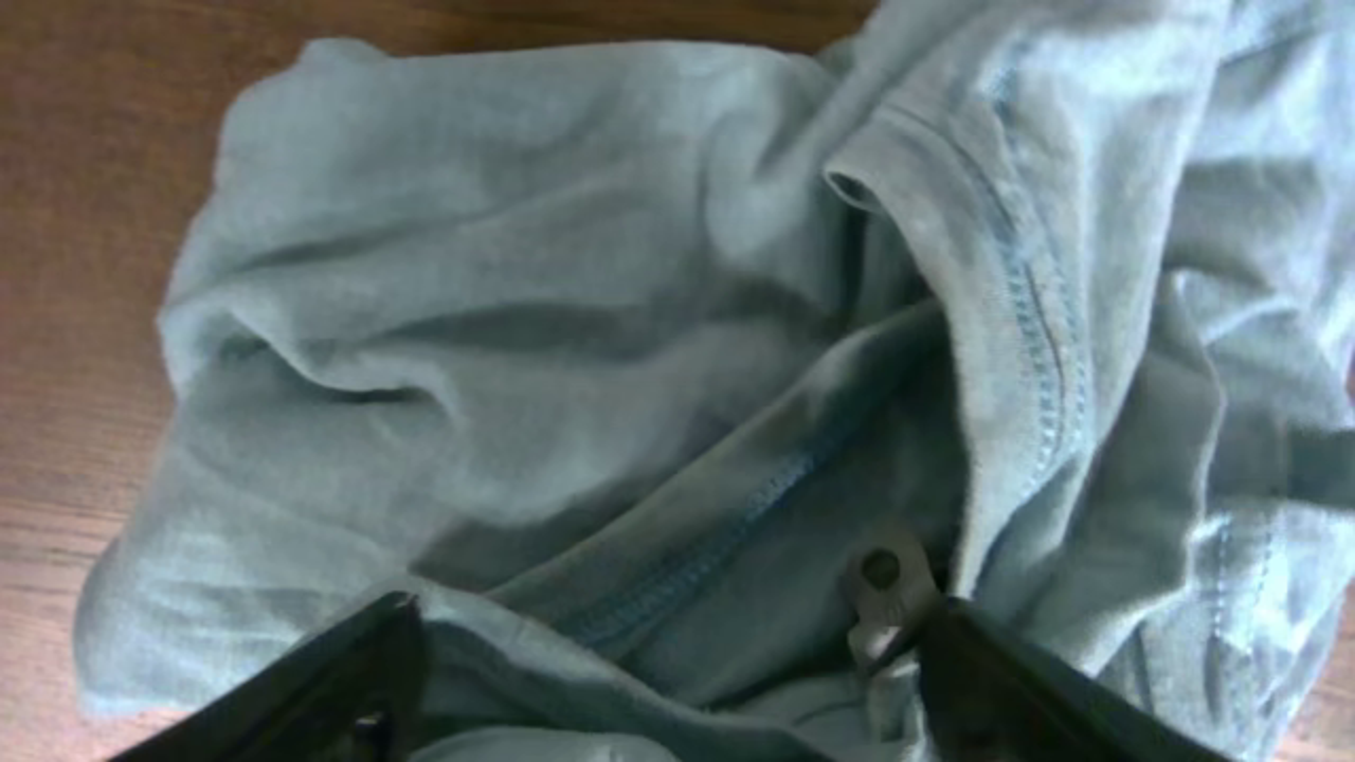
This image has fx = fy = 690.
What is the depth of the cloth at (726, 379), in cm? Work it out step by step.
Physical size ≈ 20.1 cm
Endpoints: (172, 379), (1341, 379)
Apparent size = 1341 - 172 = 1169 px
Distance = focal length * physical size / apparent size = 690 * 20.1 / 1169 = 11.9 cm
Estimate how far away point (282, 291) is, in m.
0.11
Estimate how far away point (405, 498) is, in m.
0.11
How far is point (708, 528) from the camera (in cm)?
11.1
